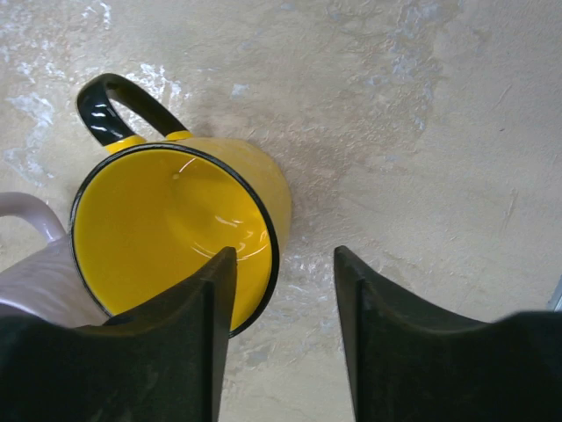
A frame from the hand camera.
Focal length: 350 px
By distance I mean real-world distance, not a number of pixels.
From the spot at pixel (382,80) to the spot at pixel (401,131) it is 30 millimetres.
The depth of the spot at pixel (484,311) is 223 millimetres.
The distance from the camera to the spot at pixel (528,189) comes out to 199 millimetres.
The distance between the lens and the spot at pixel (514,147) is 194 millimetres.
